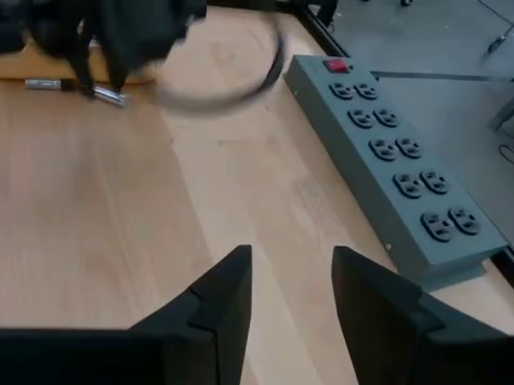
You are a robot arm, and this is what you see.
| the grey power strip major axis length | 33 cm |
